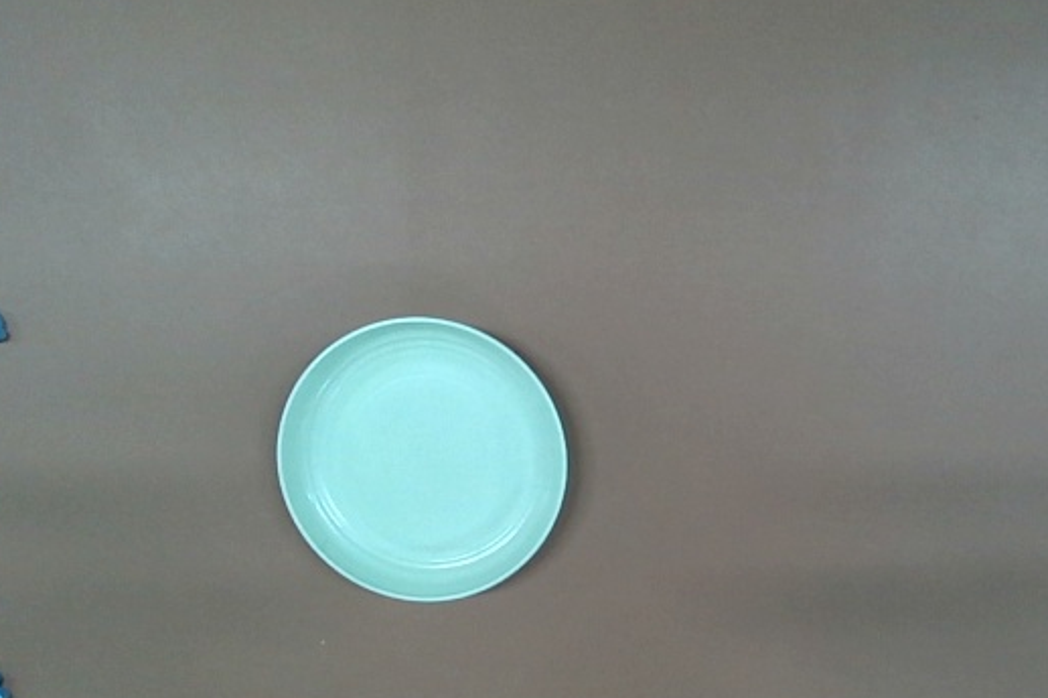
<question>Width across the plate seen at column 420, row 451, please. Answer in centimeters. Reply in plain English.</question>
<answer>To fit around the plate seen at column 420, row 451, the fingers should spread 19.8 cm.</answer>
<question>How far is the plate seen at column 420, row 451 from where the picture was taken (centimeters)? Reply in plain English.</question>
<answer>From where the picture was taken, the plate seen at column 420, row 451 is about 55.5 cm away.</answer>
